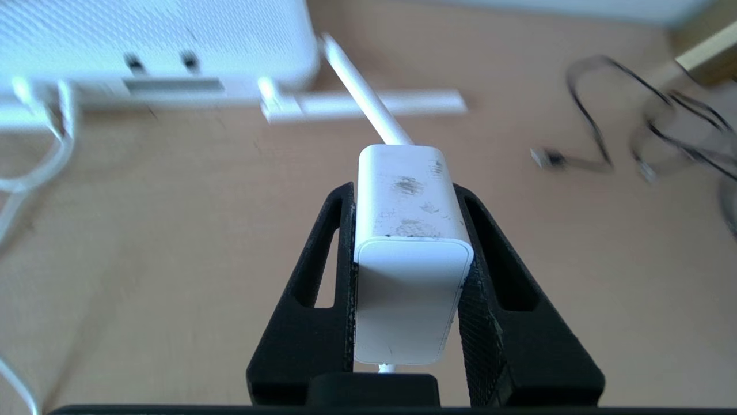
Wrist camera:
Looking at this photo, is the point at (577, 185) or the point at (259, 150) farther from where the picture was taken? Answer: the point at (577, 185)
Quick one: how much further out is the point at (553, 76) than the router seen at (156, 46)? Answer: 18.8 centimeters
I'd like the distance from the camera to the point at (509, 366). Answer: 6.6 centimeters
